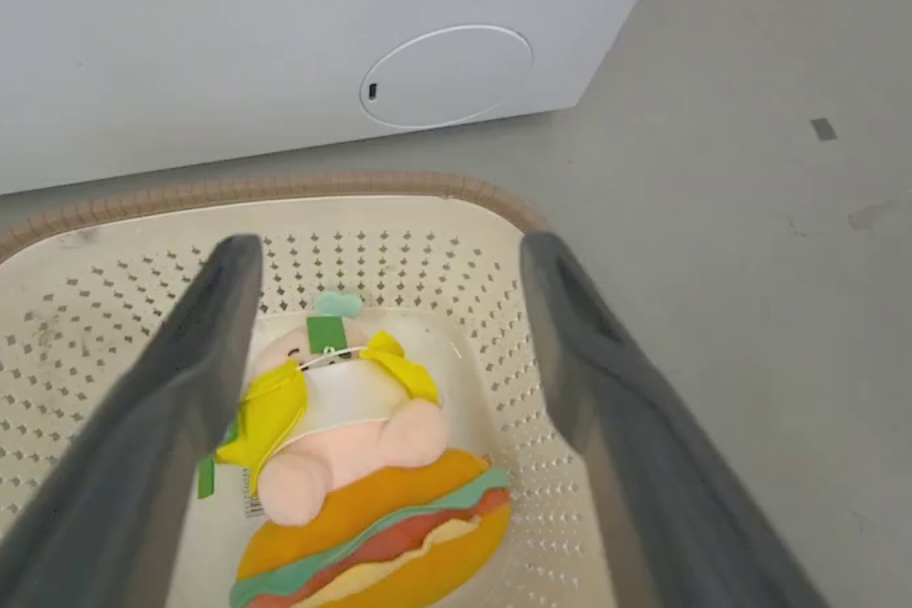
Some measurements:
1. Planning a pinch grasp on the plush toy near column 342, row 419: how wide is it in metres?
0.119 m
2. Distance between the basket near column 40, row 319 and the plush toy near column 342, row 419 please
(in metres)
0.167 m
